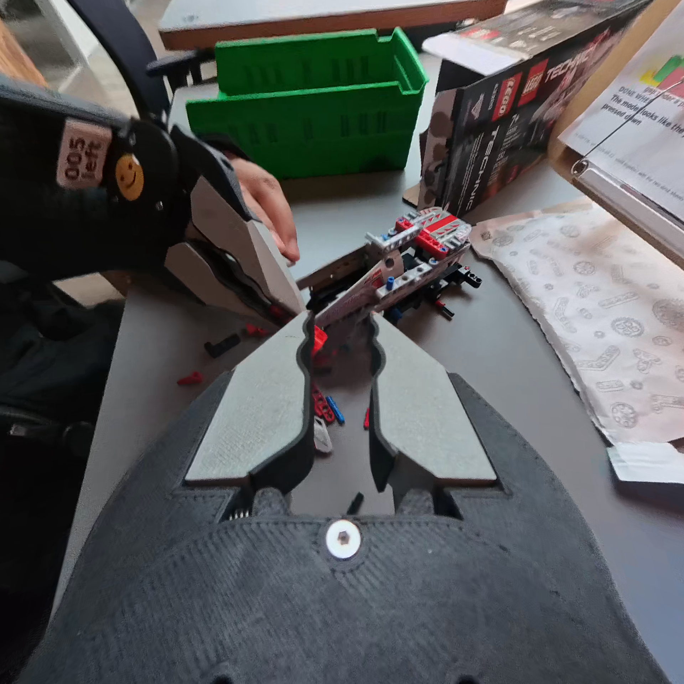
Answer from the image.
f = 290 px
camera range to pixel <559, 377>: 24 centimetres
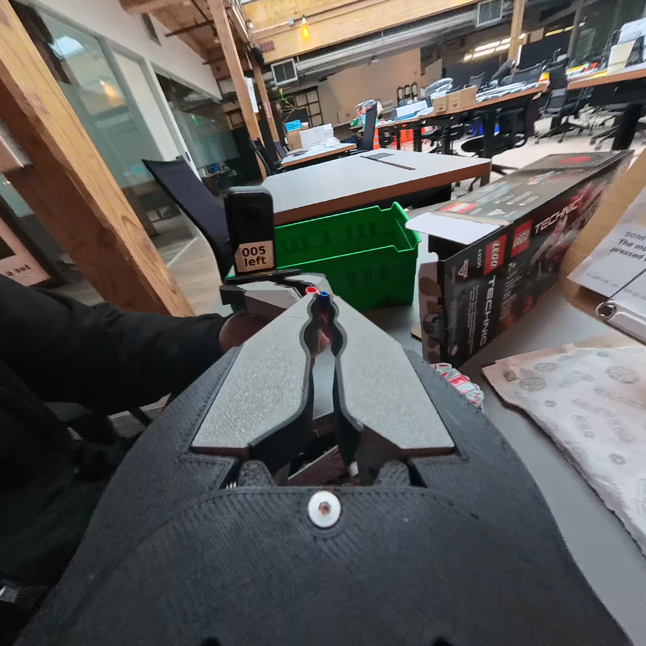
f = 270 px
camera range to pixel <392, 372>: 9 centimetres
